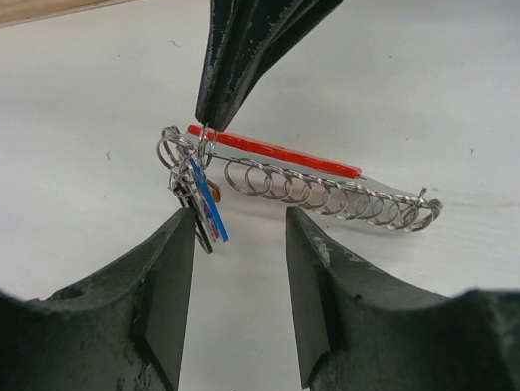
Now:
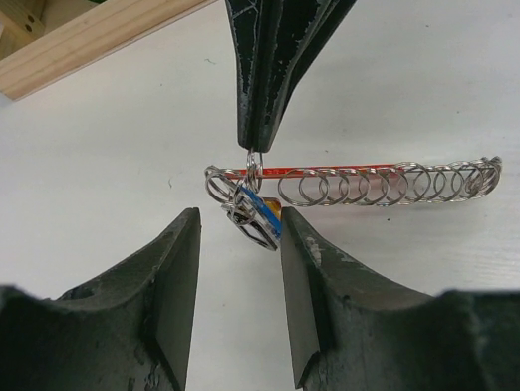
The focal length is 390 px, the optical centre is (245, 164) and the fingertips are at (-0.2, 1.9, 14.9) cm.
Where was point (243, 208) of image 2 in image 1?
[185, 178]
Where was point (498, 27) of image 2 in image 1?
[451, 71]
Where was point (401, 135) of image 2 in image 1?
[351, 150]
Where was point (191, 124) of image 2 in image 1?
[143, 100]
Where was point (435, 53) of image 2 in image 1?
[393, 82]
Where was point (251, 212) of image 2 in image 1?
[191, 185]
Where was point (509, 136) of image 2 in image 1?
[448, 169]
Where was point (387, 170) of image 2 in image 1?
[331, 183]
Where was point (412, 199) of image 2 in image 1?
[349, 216]
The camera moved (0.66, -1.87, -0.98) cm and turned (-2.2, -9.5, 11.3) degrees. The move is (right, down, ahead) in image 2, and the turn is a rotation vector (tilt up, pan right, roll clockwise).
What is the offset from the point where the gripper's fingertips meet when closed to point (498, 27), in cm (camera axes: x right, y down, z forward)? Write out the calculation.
Match in image 1: (451, 71)
Lens distortion: small
Without the rotation = (451, 71) rotated by (2.2, 9.5, -11.3) degrees = (518, -6)
Parallax in y = -6 - 27 = -33 px
Pixels from centre = -6 - 164 = -170 px
Depth = (focal length · move down - pixels from centre · move ahead) / parallax = (390 · (-1.87) - (-170) · (-0.98)) / (-33) = (-729.3 - 166.6) / (-33) = -895.9 / (-33) = 27.1 cm
Right of the camera ≈ 17.8 cm
Down from the camera ≈ -9.7 cm
Offset = (right, down, depth) - fingertips = (17.8, -9.7, 27.1) - (-0.2, 1.9, 14.9) = (18.0, -11.6, 12.2) cm
Between the fingers? no
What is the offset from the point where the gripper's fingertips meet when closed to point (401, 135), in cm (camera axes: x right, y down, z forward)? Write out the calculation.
Match in image 1: (351, 150)
Lens distortion: small
Without the rotation = (351, 150) rotated by (2.2, 9.5, -11.3) degrees = (418, 105)
Parallax in y = 105 - 135 = -30 px
Pixels from centre = 105 - 164 = -59 px
Depth = (focal length · move down - pixels from centre · move ahead) / parallax = (390 · (-1.87) - (-59) · (-0.98)) / (-30) = (-729.3 - 57.82) / (-30) = -787.12 / (-30) = 26.2 cm
Right of the camera = (x - centre x) · depth / focal length = (401 - 245) · 26.2 / 390 = 10.5 cm
Down from the camera = (y - centre y) · depth / focal length = (135 - 164) · 26.2 / 390 = -1.9 cm
Offset = (right, down, depth) - fingertips = (10.5, -1.9, 26.2) - (-0.2, 1.9, 14.9) = (10.7, -3.8, 11.3) cm
Between the fingers? no
